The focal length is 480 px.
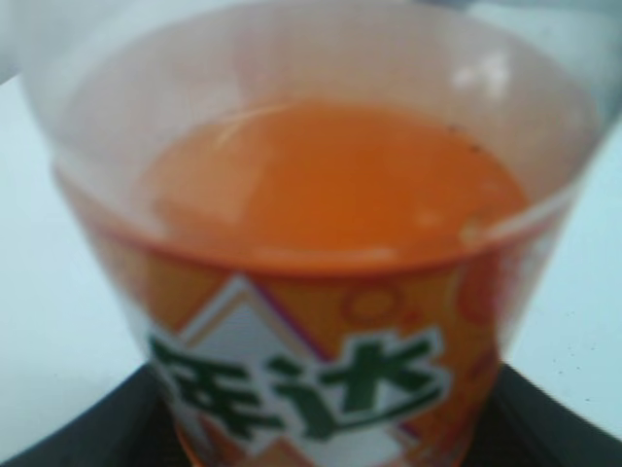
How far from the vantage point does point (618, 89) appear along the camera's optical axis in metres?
0.382

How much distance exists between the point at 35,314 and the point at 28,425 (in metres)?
0.058

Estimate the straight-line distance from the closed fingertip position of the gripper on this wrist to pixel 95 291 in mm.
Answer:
167

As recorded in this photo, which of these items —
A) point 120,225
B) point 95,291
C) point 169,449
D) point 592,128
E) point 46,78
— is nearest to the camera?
point 169,449

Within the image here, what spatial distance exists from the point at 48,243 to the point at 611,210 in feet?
1.078

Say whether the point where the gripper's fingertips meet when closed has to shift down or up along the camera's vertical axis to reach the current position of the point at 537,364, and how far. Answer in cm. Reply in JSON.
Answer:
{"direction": "down", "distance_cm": 3.0}

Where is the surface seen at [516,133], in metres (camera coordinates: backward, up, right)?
(-0.351, 0.061, 0.150)

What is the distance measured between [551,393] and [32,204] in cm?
29.8

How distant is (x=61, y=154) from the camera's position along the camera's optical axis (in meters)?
0.330

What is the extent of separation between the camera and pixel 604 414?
196 mm

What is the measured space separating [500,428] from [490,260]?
0.191 meters

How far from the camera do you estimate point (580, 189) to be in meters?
0.304

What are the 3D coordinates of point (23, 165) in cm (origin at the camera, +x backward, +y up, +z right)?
(-32.4, 3.5, -19.3)

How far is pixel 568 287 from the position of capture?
9.71 inches

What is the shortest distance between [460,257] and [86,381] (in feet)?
0.624

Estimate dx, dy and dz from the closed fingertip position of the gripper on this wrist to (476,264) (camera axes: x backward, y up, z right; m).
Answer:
(-0.137, 0.010, 0.086)

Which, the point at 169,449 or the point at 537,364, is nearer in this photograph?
the point at 169,449

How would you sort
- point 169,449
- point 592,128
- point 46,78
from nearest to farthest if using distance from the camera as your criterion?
point 169,449 < point 592,128 < point 46,78

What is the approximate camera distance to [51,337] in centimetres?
22.4

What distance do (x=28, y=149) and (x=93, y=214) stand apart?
0.305 feet

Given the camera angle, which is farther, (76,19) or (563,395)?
(76,19)

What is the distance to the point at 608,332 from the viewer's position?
0.227 m

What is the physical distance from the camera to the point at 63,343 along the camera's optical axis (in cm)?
22.1

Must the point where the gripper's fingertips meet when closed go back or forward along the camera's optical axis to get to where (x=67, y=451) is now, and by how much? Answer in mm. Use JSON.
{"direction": "back", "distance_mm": 51}

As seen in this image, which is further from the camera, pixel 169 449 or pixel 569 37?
pixel 569 37

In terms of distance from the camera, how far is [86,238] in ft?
0.908

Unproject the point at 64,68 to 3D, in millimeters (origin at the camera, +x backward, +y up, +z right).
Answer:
(-426, 131, -218)
